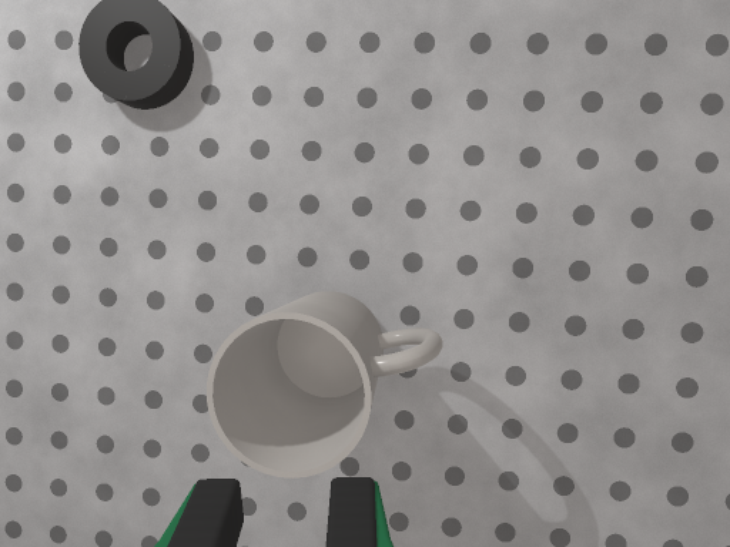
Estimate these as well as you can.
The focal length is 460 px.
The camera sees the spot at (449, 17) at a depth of 0.297 m.
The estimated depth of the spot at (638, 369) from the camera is 0.297 m.
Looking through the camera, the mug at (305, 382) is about 0.314 m away.
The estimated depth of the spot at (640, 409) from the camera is 0.298 m.
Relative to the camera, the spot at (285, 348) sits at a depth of 0.314 m.
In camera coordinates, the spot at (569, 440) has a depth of 0.303 m.
